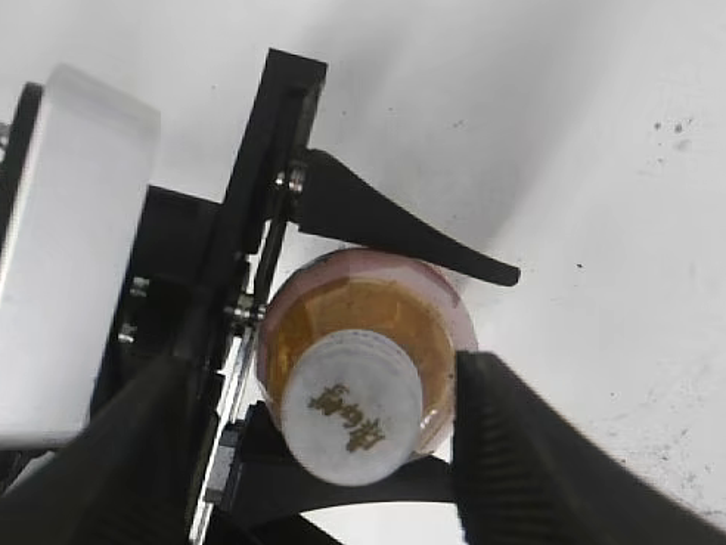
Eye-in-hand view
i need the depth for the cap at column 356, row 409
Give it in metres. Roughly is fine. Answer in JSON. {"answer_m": 0.15}
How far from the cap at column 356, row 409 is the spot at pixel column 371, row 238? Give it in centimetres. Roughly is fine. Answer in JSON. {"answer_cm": 7}
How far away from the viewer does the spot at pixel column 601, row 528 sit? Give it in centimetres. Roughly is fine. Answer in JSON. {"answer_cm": 7}
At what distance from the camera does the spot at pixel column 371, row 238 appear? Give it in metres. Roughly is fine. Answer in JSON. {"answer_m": 0.21}
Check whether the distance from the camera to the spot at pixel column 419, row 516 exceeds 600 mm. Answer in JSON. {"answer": false}
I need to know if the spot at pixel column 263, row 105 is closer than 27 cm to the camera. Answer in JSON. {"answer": true}
